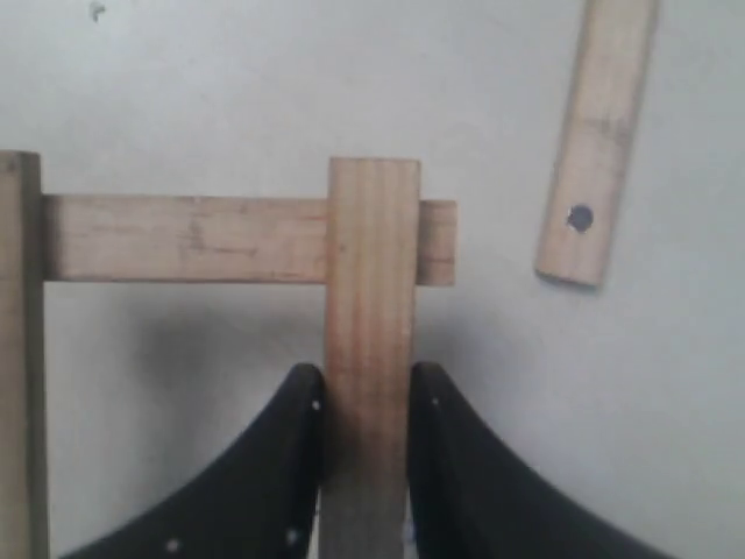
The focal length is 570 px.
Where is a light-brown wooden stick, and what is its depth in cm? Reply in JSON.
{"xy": [374, 192], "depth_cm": 10.0}
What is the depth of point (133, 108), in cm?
16.9
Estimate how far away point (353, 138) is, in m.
0.170
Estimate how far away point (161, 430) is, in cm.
16.7
